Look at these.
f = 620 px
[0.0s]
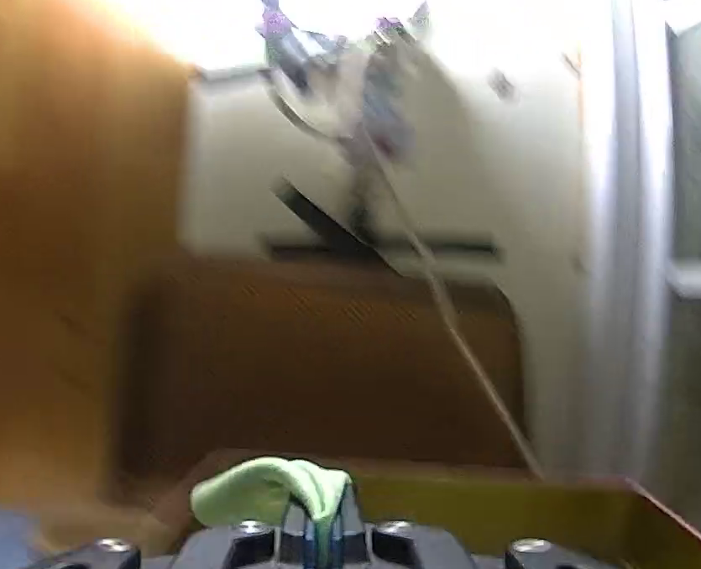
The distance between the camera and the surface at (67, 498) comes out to 19.6 inches.
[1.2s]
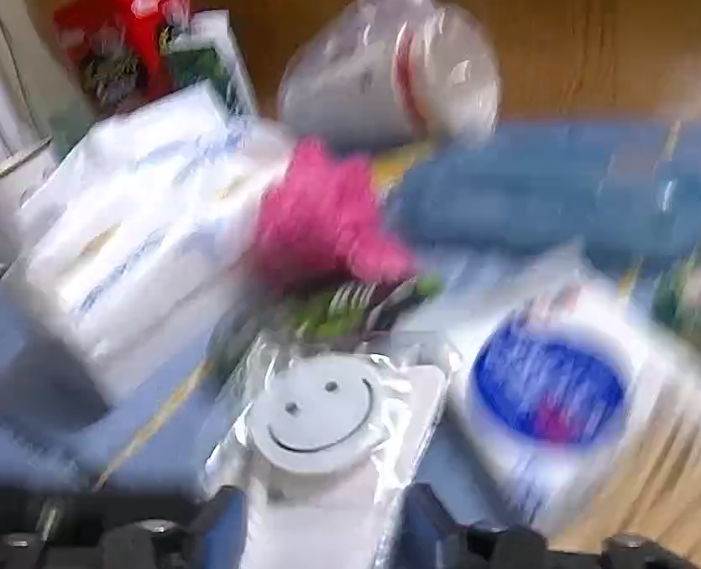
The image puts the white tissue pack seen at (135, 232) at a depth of 10.3 inches.
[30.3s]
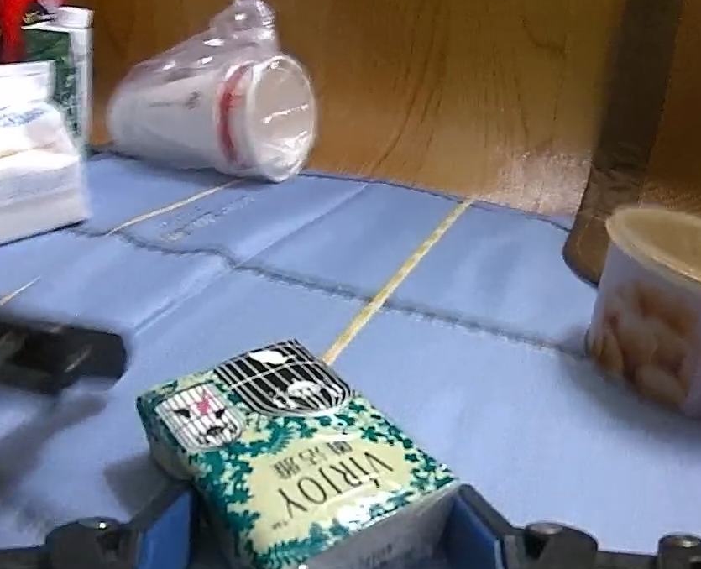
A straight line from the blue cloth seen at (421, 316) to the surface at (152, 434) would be 5.2 inches long.
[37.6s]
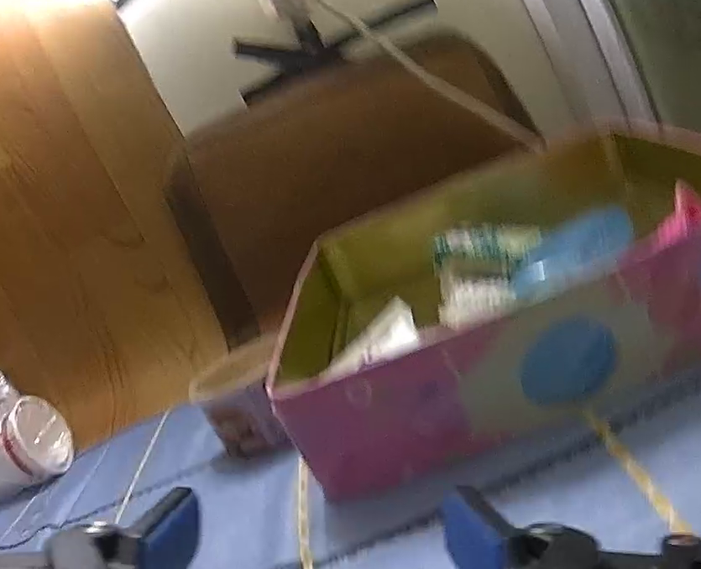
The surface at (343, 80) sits 22.3 inches from the camera.
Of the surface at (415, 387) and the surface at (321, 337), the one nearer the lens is the surface at (415, 387).
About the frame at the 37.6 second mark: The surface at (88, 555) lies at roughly 3.1 inches from the camera.
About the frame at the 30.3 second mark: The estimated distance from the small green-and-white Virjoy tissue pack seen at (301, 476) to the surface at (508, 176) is 13.3 inches.
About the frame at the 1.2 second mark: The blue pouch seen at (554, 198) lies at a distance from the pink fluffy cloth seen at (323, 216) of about 3.8 inches.
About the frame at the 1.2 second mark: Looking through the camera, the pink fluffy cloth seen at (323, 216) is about 9.9 inches away.
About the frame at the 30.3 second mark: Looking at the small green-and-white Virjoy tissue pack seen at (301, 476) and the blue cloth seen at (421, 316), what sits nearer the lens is the small green-and-white Virjoy tissue pack.
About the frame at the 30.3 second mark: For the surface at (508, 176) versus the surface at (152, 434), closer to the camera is the surface at (152, 434).
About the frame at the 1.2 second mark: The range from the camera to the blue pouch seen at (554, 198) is 9.7 inches.
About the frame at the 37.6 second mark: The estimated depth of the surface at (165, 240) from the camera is 23.6 inches.
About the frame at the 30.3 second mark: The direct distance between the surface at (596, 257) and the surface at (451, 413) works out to 6.7 inches.
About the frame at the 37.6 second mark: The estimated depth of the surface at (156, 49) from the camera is 22.2 inches.
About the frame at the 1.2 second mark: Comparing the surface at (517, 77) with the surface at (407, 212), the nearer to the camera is the surface at (407, 212).
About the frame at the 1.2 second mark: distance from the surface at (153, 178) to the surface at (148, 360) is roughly 3.7 inches
